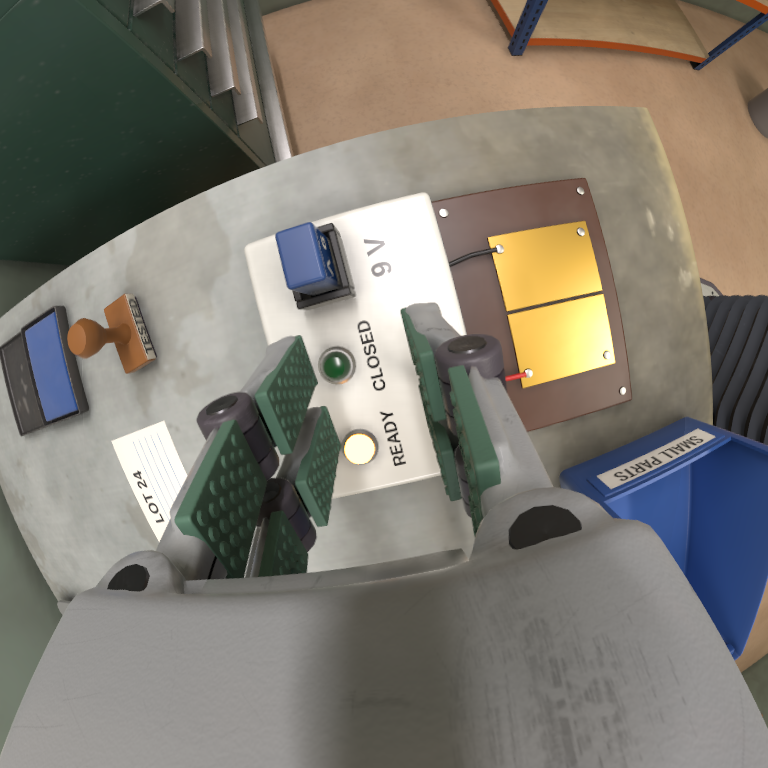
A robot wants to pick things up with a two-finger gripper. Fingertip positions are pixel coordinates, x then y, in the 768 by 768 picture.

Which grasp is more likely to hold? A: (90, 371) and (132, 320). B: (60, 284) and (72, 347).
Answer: A

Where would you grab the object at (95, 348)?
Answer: [[92, 313], [107, 363]]

